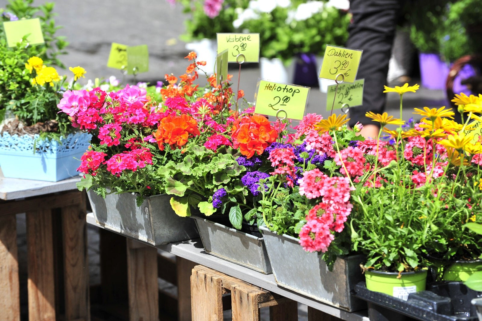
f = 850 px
1. what depth is the surface at (261, 160) at
Give it in meters. No need to be exact.
That's 1.7 m.
2. what is distance of the surface at (130, 59) to the camera
Give it in meters. No need to be exact.
Roughly 2.3 m.
3. What's the depth of the metal planter box @ (142, 218) in this frame? Give it in meters. No need to be exact.
Maybe 1.9 m.
4. Which is farther away in this picture, the yellow-green price tag @ (280, 100) or the green plastic nursery pot @ (395, 283)?
The yellow-green price tag, by depth.
